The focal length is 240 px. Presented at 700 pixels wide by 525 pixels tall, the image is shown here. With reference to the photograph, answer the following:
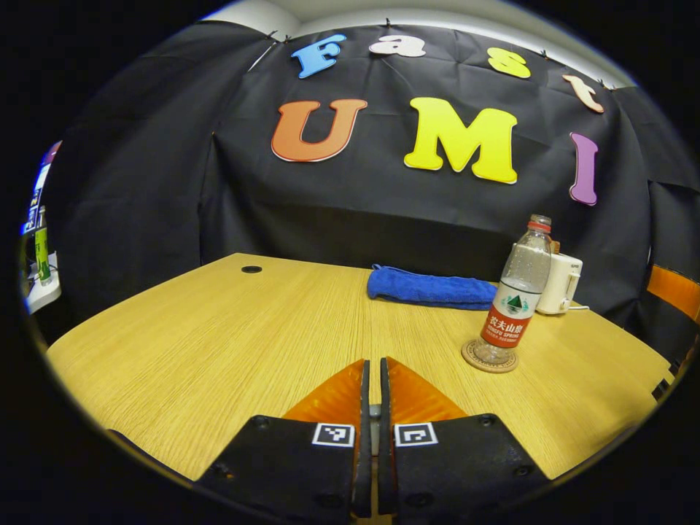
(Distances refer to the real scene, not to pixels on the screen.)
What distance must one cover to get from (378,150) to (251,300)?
55.8 centimetres

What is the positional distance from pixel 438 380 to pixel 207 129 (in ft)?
3.500

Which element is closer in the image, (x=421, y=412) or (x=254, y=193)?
(x=421, y=412)

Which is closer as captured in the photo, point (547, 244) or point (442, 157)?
point (547, 244)

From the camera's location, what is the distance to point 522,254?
21.0 centimetres

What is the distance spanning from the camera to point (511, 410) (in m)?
0.152

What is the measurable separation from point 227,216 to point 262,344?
2.060 feet

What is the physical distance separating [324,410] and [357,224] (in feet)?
1.935

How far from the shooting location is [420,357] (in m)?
0.268

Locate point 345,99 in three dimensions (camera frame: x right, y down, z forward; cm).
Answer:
(-3.8, -62.8, 61.0)

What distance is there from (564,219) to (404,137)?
0.593 m

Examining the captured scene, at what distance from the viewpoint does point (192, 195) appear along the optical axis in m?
0.670

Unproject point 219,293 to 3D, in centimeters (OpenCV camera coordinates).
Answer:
(-25.2, 6.5, 39.6)

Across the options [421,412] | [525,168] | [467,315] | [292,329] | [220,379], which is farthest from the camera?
[525,168]

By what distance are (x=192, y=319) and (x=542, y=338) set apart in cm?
59.5

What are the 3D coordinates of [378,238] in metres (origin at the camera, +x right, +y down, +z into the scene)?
(0.079, -0.078, 0.642)

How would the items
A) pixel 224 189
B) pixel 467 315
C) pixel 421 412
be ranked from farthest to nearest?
pixel 224 189 → pixel 467 315 → pixel 421 412

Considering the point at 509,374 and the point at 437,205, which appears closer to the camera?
the point at 509,374

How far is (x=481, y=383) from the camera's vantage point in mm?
206

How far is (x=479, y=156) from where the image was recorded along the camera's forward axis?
21.30 inches

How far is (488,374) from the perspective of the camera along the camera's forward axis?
22.2 centimetres

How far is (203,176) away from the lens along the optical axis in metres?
0.685

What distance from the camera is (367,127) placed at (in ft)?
1.981
